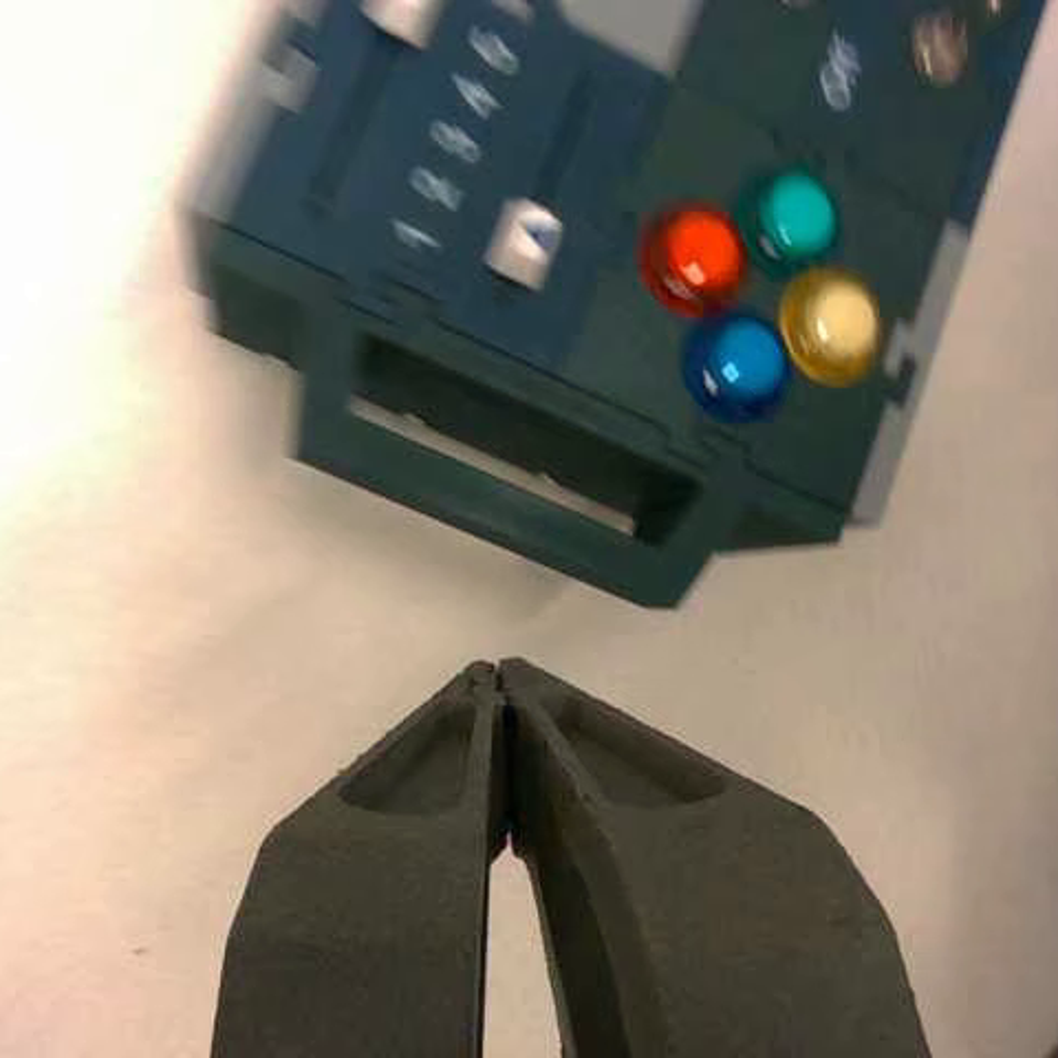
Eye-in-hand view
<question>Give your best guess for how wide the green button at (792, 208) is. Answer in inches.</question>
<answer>Probably around 0.9 in.</answer>
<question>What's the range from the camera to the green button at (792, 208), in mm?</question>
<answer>About 277 mm from the camera.</answer>
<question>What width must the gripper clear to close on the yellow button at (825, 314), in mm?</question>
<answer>29 mm</answer>
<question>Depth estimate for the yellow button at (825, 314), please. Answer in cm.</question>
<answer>I'd estimate 27.8 cm.</answer>
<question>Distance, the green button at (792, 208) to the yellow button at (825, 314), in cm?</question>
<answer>approx 3.2 cm</answer>
